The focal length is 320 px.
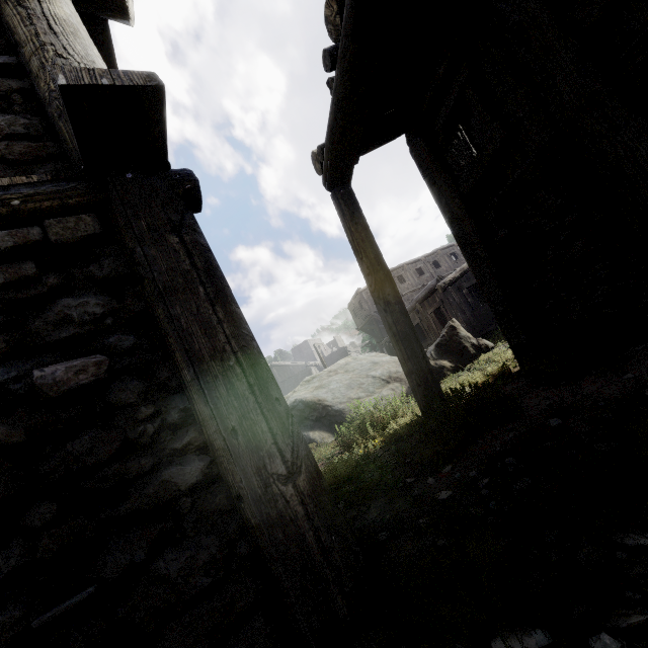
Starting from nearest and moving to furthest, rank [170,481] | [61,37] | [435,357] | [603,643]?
[603,643]
[170,481]
[61,37]
[435,357]

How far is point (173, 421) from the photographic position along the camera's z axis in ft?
5.85

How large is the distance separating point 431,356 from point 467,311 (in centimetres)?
524

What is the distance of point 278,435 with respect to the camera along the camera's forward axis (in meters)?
1.83

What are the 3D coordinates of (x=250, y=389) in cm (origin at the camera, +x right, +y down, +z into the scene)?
(-42, 37, 185)

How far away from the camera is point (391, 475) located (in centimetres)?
345

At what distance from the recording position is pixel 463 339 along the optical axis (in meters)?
9.79

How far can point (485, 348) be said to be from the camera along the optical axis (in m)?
9.76

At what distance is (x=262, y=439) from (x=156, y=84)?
79.5 inches

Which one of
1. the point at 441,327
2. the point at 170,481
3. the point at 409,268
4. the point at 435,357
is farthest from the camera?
the point at 409,268

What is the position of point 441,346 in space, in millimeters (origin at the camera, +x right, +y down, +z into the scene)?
(3558, 687, 9773)

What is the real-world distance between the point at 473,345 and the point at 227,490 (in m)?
9.49

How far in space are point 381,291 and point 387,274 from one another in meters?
0.30

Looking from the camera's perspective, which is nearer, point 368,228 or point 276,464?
point 276,464

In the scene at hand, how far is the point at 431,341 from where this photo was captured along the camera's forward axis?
1614 centimetres

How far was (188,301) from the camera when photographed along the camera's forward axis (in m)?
1.89

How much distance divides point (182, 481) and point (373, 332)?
38.3 meters

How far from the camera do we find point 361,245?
5520 millimetres

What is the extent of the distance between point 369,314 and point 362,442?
88.7ft

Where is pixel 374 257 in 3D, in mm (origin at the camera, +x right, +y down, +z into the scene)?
(845, -1118, 5461)

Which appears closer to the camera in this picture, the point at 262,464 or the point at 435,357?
the point at 262,464

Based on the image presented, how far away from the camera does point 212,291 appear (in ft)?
6.58
